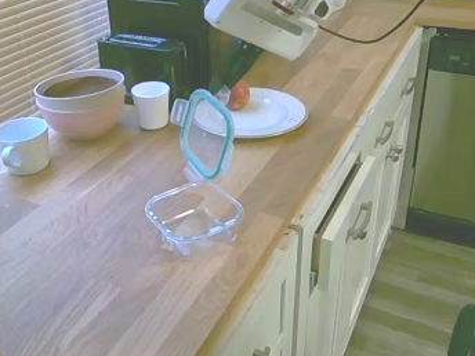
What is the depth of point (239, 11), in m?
0.754
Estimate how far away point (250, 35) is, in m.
0.790
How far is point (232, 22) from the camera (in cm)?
76.0
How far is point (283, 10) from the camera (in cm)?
77.5
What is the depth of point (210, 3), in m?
0.756
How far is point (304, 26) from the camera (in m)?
0.835
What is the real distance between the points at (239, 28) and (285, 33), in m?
0.091
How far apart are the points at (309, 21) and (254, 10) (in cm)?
10.3
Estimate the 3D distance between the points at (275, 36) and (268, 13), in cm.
4.6
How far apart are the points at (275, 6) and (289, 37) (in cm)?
7.8
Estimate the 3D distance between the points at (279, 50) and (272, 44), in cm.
2.1
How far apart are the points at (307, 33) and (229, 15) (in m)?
0.161
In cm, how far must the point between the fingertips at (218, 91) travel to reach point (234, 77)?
3.5
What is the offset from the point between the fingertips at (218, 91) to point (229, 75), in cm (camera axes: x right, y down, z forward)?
1.5, -2.4, -2.6
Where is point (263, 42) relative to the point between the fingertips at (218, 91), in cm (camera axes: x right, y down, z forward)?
6.3, -7.1, -4.5
